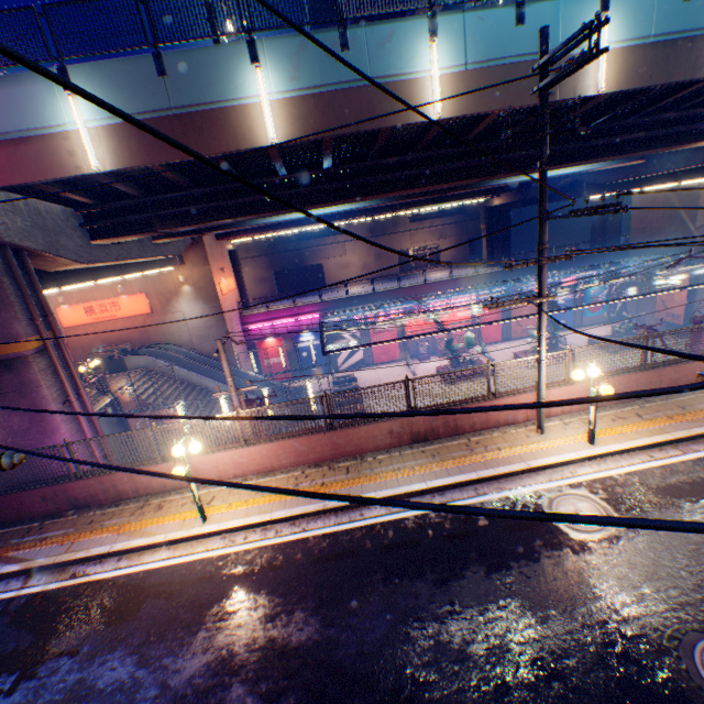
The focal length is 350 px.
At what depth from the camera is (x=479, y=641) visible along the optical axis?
19.3ft

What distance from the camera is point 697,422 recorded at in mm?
9922

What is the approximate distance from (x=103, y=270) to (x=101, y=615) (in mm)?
14462

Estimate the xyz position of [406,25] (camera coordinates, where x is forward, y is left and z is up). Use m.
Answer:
(9.73, -1.50, 9.01)

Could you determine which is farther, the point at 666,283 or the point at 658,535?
the point at 666,283

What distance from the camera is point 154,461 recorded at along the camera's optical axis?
1038cm

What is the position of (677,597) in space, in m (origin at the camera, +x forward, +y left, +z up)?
(6.04, -5.58, -4.22)

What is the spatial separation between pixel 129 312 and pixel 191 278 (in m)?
5.51

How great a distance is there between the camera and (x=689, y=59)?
1068 centimetres

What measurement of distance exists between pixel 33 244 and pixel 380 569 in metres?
13.5

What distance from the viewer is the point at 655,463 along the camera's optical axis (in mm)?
9016

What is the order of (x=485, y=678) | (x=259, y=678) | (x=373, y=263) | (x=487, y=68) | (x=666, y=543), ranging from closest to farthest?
(x=485, y=678) < (x=259, y=678) < (x=666, y=543) < (x=487, y=68) < (x=373, y=263)

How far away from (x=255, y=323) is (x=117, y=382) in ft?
41.7

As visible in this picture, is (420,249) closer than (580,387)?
No

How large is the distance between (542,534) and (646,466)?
376 centimetres

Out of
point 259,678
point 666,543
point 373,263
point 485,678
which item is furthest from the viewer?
point 373,263

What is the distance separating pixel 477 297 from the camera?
33.8 meters

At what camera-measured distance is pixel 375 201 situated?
19.3 meters

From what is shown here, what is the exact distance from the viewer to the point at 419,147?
42.8 feet

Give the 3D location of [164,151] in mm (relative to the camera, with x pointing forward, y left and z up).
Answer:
(10102, 5382, 5761)

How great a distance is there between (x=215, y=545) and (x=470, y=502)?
6454 mm

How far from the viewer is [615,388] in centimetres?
1117
